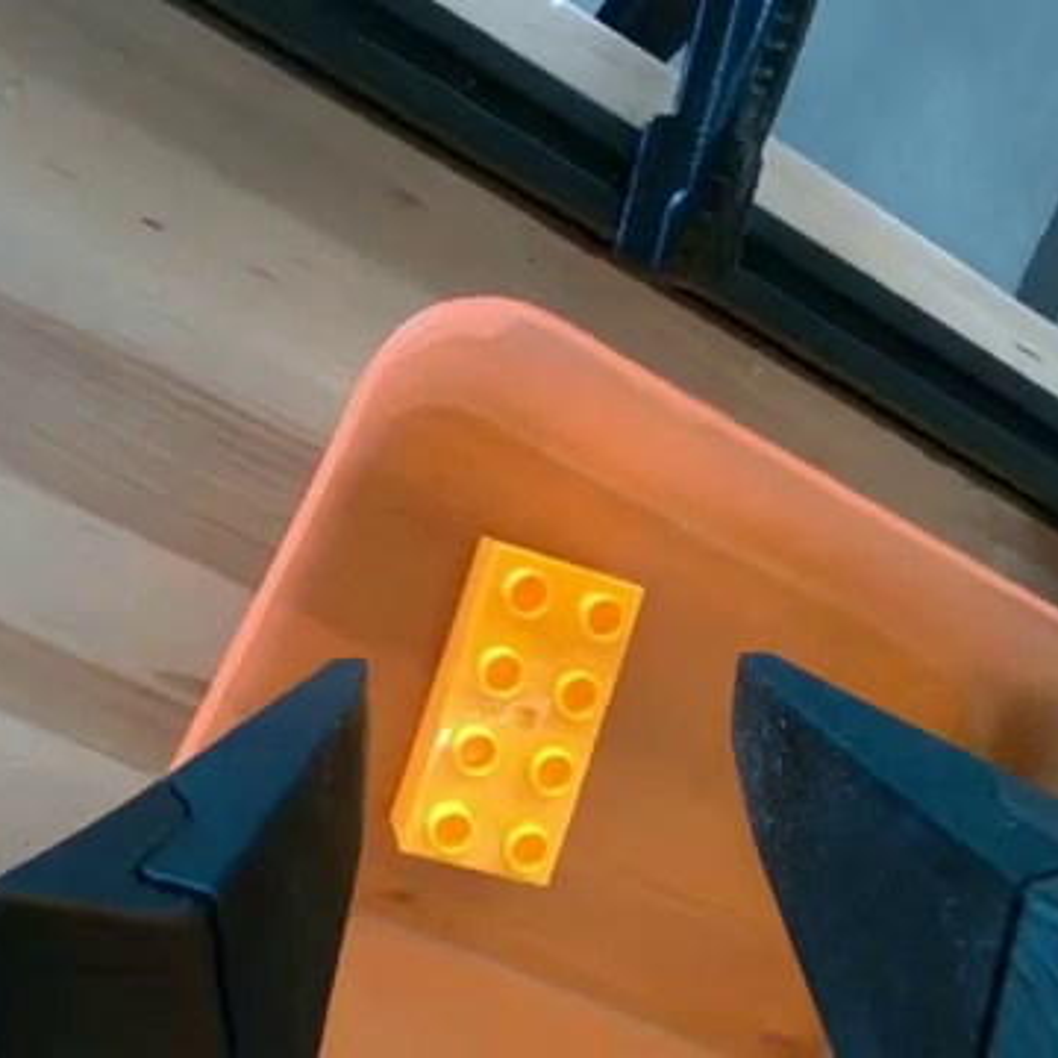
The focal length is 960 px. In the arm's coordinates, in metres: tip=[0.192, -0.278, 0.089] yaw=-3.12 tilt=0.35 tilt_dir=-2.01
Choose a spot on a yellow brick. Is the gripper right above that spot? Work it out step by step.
Yellow brick: pixel (548, 615)
Spot straight below the gripper: (452, 601)
Offset right in the picture: about 0.017 m
Offset up in the picture: about -0.001 m
Picture right, in the arm's axes = (cos(yaw), sin(yaw)) = (cos(-3.12), sin(-3.12)) = (-1.000, -0.022)
Picture up, in the arm's axes = (-sin(yaw), cos(yaw)) = (0.022, -1.000)
Move = offset right * picture right + offset up * picture up = 0.017 * (-1.000, -0.022) + (-0.001) * (0.022, -1.000) = (-0.017, 0.001) m
Target = tip + move = (0.192, -0.278) + (-0.017, 0.001) = (0.175, -0.277) m
Distance to move = sqrt((-0.017)^2 + 0.001^2) = 0.017 m
Lined up (within 0.02 m)? 0.017 < 0.02, so yes
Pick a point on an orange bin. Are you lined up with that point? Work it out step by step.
Orange bin: pixel (515, 439)
Spot straight below the gripper: (452, 601)
Offset right in the picture: about 0.015 m
Offset up in the picture: about 0.034 m
Picture right, in the arm's axes = (cos(yaw), sin(yaw)) = (cos(-3.12), sin(-3.12)) = (-1.000, -0.022)
Picture up, in the arm's axes = (-sin(yaw), cos(yaw)) = (0.022, -1.000)
Move = offset right * picture right + offset up * picture up = 0.015 * (-1.000, -0.022) + 0.034 * (0.022, -1.000) = (-0.014, -0.034) m
Target = tip + move = (0.192, -0.278) + (-0.014, -0.034) = (0.178, -0.312) m
Distance to move = sqrt((-0.014)^2 + (-0.034)^2) = 0.037 m
Lined up (within 0.02 m)? 0.037 >= 0.02, so no
